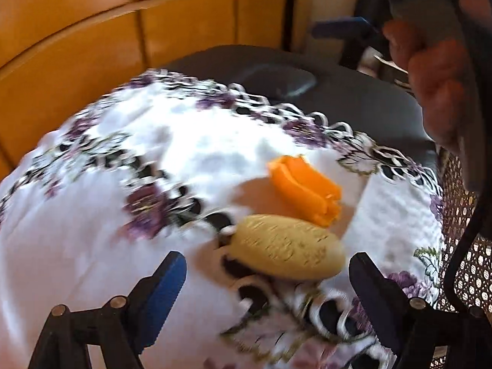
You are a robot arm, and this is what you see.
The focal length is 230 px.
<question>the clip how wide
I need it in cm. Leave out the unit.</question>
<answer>3.3</answer>
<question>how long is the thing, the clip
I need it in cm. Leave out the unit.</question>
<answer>7.2</answer>
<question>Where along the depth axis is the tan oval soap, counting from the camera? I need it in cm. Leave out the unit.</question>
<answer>13.5</answer>
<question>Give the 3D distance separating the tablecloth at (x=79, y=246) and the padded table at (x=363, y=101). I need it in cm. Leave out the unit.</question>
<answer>40.9</answer>
